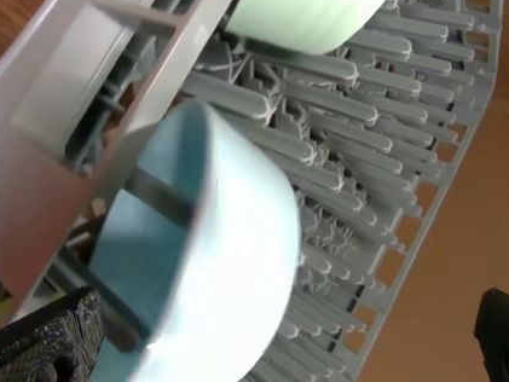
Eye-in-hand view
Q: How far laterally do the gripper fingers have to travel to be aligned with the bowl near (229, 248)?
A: Left by 0.018 m.
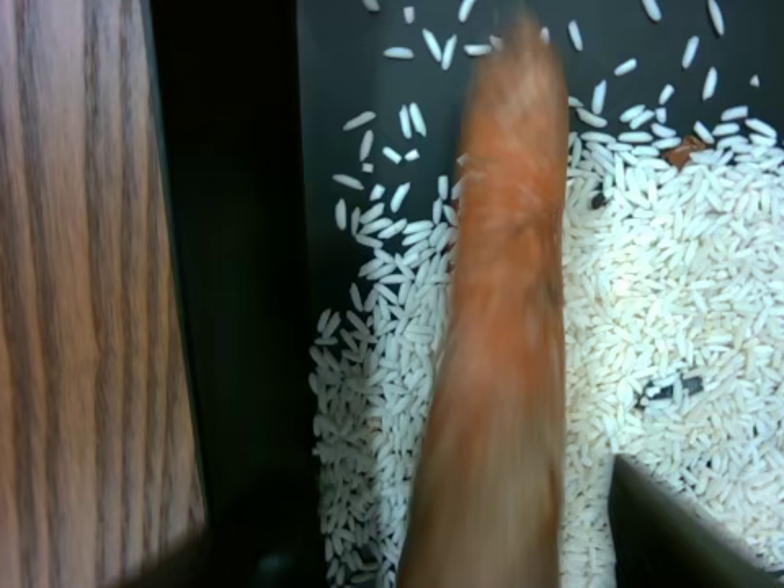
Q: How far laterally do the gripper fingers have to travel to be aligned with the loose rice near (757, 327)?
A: Right by 0.075 m.
